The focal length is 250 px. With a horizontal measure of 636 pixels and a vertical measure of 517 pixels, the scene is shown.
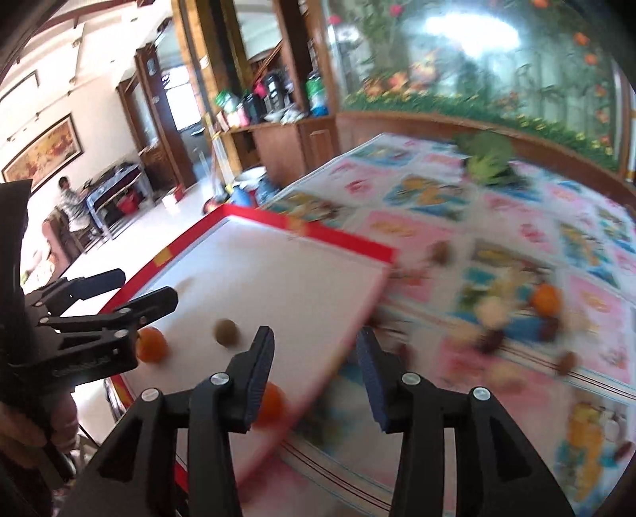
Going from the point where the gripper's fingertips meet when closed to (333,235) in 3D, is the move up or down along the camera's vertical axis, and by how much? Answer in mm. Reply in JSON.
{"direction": "up", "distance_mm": 72}

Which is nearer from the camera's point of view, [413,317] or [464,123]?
[413,317]

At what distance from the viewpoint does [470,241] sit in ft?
0.807

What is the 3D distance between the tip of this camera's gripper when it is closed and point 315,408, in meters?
0.066

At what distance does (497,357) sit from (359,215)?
243 mm

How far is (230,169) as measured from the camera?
76.76 inches

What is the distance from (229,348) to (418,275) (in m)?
0.188

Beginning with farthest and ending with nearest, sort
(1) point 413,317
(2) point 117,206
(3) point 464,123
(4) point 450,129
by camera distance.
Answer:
(2) point 117,206 > (4) point 450,129 > (3) point 464,123 > (1) point 413,317

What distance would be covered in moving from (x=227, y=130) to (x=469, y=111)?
5.601ft

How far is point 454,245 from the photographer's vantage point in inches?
9.72

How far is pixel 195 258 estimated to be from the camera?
292 mm

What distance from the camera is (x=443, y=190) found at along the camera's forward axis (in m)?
0.342

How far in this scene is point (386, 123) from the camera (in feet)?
3.694

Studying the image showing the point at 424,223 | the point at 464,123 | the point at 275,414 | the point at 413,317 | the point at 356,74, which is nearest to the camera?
the point at 275,414

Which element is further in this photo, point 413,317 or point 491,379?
point 413,317

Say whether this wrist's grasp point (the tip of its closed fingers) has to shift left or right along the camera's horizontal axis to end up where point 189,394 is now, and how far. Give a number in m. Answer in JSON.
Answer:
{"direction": "left", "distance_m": 0.043}

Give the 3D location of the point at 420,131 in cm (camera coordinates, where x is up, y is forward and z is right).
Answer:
(70.9, 104.0, 54.5)

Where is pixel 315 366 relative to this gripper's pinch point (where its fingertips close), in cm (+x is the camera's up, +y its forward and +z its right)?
(-3.6, 4.4, -0.1)

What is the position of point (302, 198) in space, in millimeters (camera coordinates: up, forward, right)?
(111, 374, -21)

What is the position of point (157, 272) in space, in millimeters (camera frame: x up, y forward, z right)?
(-4, 276, -208)

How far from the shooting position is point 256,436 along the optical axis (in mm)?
136

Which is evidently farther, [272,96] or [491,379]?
[272,96]

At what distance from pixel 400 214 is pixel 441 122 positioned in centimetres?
103.2

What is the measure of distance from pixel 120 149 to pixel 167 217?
2.394 m

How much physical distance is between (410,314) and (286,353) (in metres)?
0.109

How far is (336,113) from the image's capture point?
1258 millimetres

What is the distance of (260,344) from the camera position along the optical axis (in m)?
0.096
